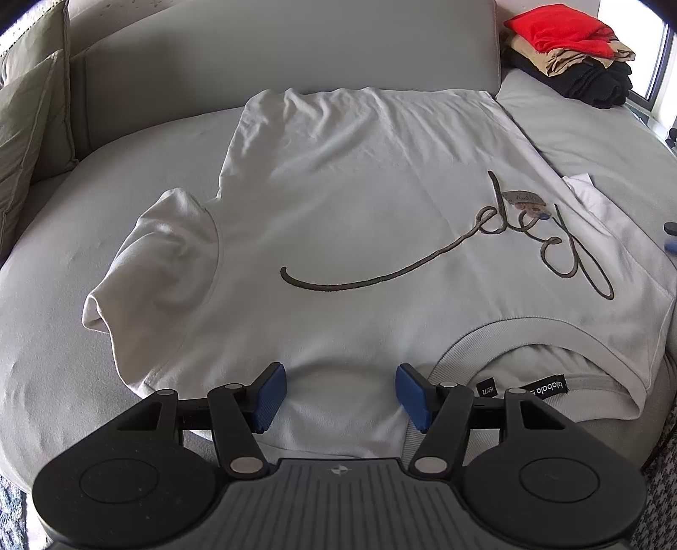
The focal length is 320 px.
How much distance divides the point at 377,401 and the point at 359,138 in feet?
0.964

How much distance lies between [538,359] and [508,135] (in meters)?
0.362

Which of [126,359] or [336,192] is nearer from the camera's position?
[126,359]

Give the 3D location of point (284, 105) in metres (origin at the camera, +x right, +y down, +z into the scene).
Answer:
(-0.087, -0.279, 0.401)

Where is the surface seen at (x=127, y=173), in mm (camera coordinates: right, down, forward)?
(-279, -158, 319)

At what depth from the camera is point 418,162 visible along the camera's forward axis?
0.292m

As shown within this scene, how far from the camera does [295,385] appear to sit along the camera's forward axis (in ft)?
0.467

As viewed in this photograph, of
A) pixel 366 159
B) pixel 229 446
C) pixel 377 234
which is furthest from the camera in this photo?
pixel 366 159

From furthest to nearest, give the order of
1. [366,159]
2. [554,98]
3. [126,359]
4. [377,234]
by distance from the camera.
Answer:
[554,98] → [366,159] → [377,234] → [126,359]

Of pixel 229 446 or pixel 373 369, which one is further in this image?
pixel 373 369

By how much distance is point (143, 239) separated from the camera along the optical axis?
15.2 cm

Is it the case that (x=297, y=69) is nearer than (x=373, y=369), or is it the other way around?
(x=373, y=369)

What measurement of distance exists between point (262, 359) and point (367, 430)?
0.059 m

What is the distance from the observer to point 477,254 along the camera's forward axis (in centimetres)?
19.9

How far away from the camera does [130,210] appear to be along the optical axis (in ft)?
0.860

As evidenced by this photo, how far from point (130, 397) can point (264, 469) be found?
135 millimetres

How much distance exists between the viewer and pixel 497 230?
0.217 m

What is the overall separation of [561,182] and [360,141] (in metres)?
0.235

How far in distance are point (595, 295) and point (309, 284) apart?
0.193 m

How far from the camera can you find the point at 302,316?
0.168m

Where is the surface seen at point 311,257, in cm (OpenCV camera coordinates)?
(-2.1, -2.4, 20.2)

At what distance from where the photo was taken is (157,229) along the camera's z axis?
0.546ft

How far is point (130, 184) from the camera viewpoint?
299 mm
